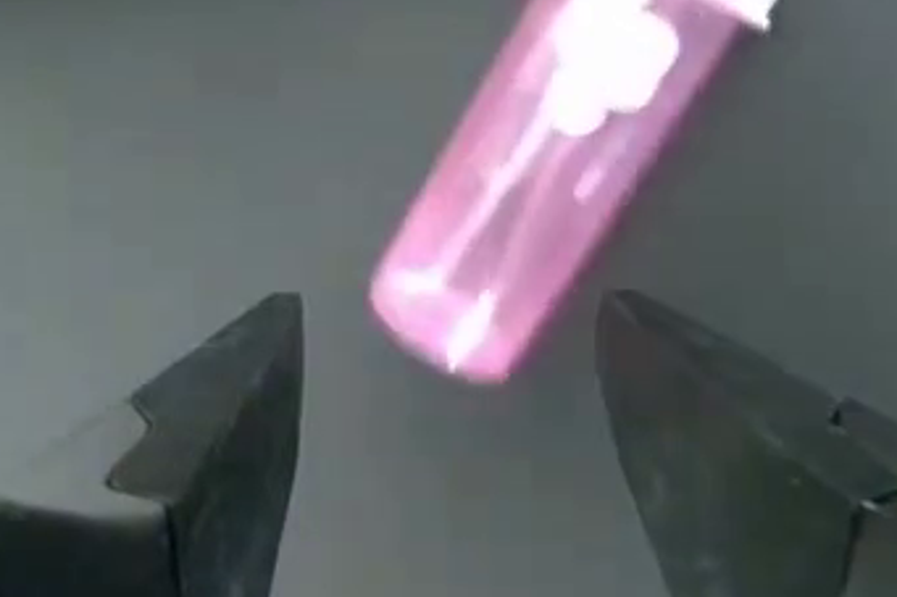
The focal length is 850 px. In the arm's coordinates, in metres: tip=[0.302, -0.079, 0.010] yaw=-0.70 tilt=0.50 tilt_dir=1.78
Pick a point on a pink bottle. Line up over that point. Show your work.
Pink bottle: at (577, 119)
Going straight down, the gripper lands at: (470, 306)
Gap right in the image ~ 0.014 m
Gap up in the image ~ 0.026 m
Image right, in the arm's axes = (cos(yaw), sin(yaw)) = (cos(-0.70), sin(-0.70)) = (0.765, -0.644)
Image up, in the arm's axes = (-sin(yaw), cos(yaw)) = (0.644, 0.765)
Move = gap right * image right + gap up * image up = 0.014 * (0.765, -0.644) + 0.026 * (0.644, 0.765) = (0.027, 0.011) m
Goal = tip + move = (0.302, -0.079) + (0.027, 0.011) = (0.329, -0.068) m
Distance to move = sqrt(0.027**2 + 0.011**2) = 0.029 m
Lined up already (within 0.02 m)? 0.029 >= 0.02, so no
